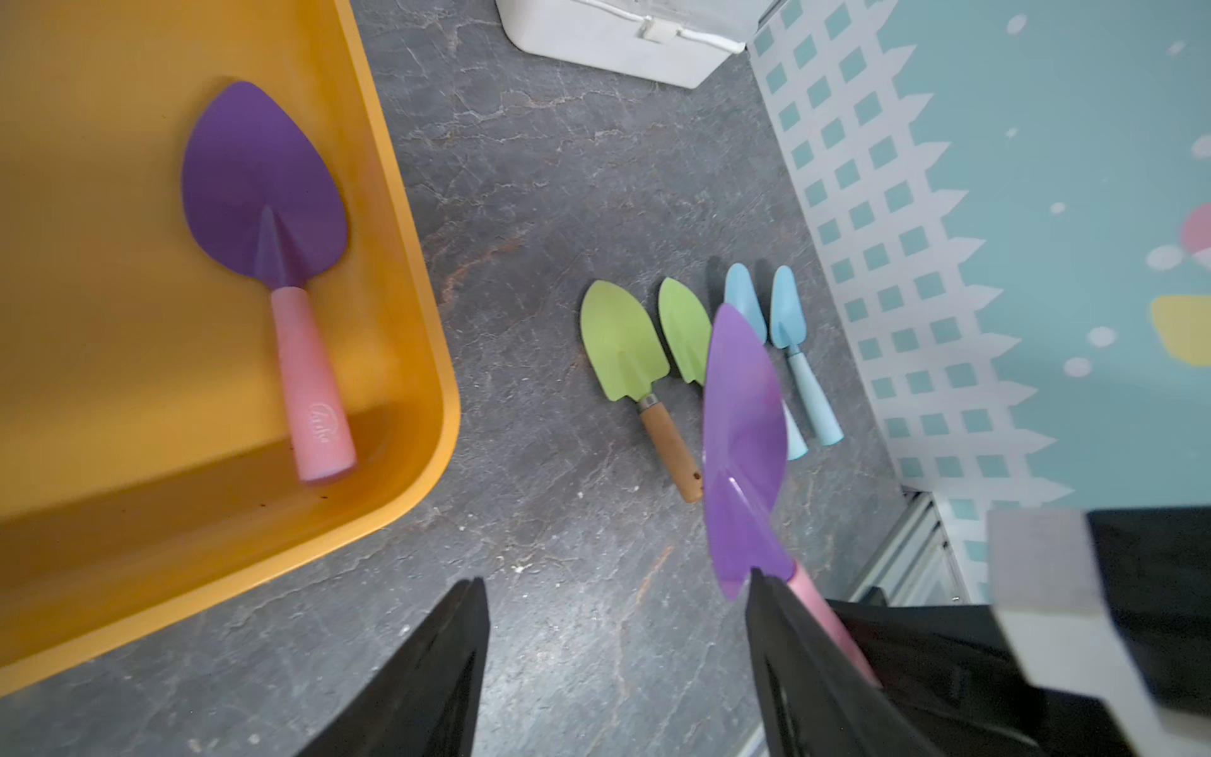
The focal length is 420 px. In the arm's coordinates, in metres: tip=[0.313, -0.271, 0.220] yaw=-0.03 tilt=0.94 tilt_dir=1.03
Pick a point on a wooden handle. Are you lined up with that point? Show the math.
Wooden handle: pixel (678, 461)
Where the gripper would land if it went straight down: (425, 547)
Error right in the picture ~ 0.183 m
Error up in the picture ~ 0.057 m
Picture right, in the arm's axes = (cos(yaw), sin(yaw)) = (cos(-0.03), sin(-0.03)) = (1.000, -0.030)
Picture up, in the arm's axes = (-sin(yaw), cos(yaw)) = (0.030, 1.000)
Move = error right * picture right + error up * picture up = 0.183 * (1.000, -0.030) + 0.057 * (0.030, 1.000) = (0.185, 0.052) m
Goal = tip + move = (0.313, -0.271) + (0.185, 0.052) = (0.498, -0.219) m
Distance to move = sqrt(0.185**2 + 0.052**2) = 0.192 m
Lined up (within 0.02 m)? 0.192 >= 0.02, so no
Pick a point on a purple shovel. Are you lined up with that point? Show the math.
Purple shovel: pixel (258, 187)
Where the gripper would land if it went straight down: (425, 547)
Error right in the picture ~ -0.115 m
Error up in the picture ~ 0.185 m
Picture right, in the arm's axes = (cos(yaw), sin(yaw)) = (cos(-0.03), sin(-0.03)) = (1.000, -0.030)
Picture up, in the arm's axes = (-sin(yaw), cos(yaw)) = (0.030, 1.000)
Move = error right * picture right + error up * picture up = -0.115 * (1.000, -0.030) + 0.185 * (0.030, 1.000) = (-0.109, 0.188) m
Goal = tip + move = (0.313, -0.271) + (-0.109, 0.188) = (0.204, -0.083) m
Distance to move = sqrt((-0.109)**2 + 0.188**2) = 0.217 m
Lined up (within 0.02 m)? 0.217 >= 0.02, so no
